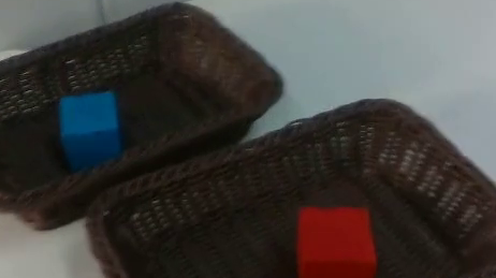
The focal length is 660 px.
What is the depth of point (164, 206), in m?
0.533
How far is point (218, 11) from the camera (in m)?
0.813
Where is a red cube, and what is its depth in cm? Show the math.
Location: (335, 253)
Edge pixels: (296, 254), (375, 254)
Size in pixels = 375 - 296 = 79 px
Real size: about 5.3 cm
Distance = focal length * real size / size in pixels = 660 * 5.3 / 79 = 44.3 cm
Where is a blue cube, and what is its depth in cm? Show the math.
Location: (89, 126)
Edge pixels: (60, 135), (118, 126)
Size in pixels = sqrt((118 - 60)^2 + (135 - 126)^2) = 59 px
Real size: about 4.9 cm
Distance = focal length * real size / size in pixels = 660 * 4.9 / 59 = 54.8 cm
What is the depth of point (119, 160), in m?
0.532
